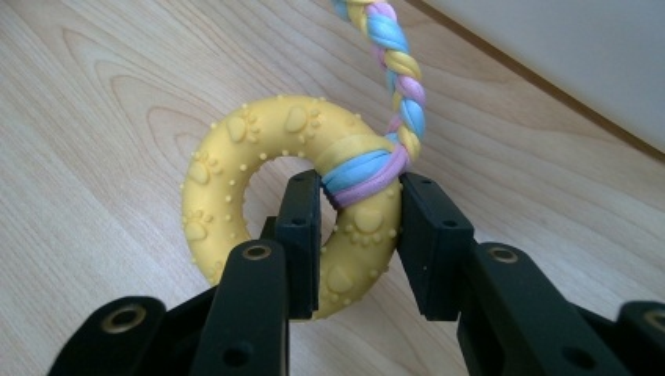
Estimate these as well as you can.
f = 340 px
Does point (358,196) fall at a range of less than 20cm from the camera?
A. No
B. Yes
B. Yes

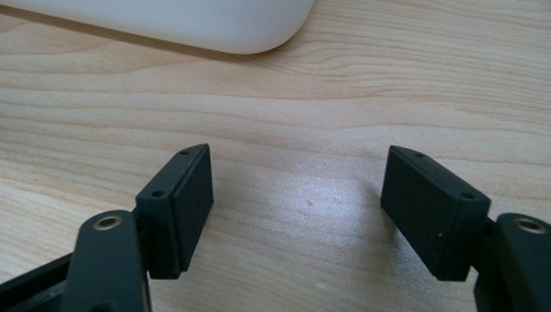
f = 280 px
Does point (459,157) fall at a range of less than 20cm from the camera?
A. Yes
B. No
A. Yes

